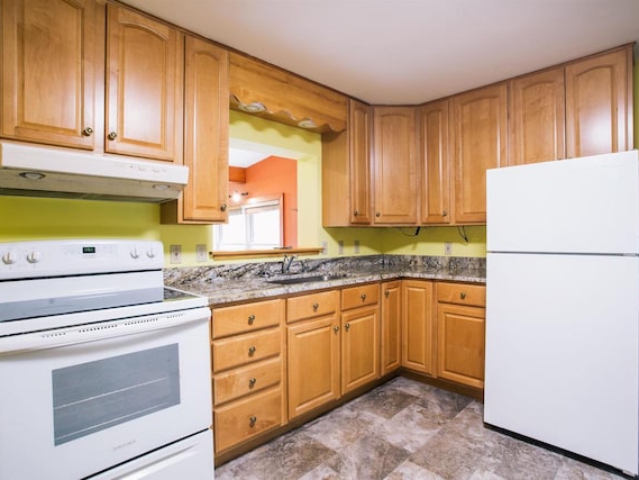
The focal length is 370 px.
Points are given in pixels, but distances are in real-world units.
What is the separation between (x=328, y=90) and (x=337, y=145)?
437 mm

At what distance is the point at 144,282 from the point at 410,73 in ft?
7.13

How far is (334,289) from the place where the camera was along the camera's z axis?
2443 mm

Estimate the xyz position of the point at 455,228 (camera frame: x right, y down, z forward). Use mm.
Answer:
(1202, -100, 3240)

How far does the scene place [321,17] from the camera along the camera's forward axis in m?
1.90

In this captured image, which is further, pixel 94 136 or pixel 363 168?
pixel 363 168

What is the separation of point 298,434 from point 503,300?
1.46 metres

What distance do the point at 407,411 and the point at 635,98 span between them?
249cm

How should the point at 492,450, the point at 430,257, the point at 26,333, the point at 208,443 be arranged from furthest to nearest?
the point at 430,257 → the point at 492,450 → the point at 208,443 → the point at 26,333

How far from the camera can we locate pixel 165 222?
211 cm

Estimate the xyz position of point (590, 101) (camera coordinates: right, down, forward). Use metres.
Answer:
(1.70, -0.87, 2.30)

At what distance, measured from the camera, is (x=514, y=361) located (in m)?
2.12

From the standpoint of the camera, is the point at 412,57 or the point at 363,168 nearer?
the point at 412,57

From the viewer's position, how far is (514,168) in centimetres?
210

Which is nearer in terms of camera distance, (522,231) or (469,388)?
(522,231)

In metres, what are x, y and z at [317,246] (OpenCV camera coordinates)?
(-0.02, 0.06, 3.11)

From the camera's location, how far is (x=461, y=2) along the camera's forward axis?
1785mm

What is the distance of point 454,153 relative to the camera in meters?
2.94

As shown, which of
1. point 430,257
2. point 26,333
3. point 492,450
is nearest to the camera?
point 26,333

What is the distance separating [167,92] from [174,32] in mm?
333

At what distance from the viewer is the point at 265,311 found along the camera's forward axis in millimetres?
2053

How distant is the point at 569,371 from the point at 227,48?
2.62 m

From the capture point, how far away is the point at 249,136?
2614mm
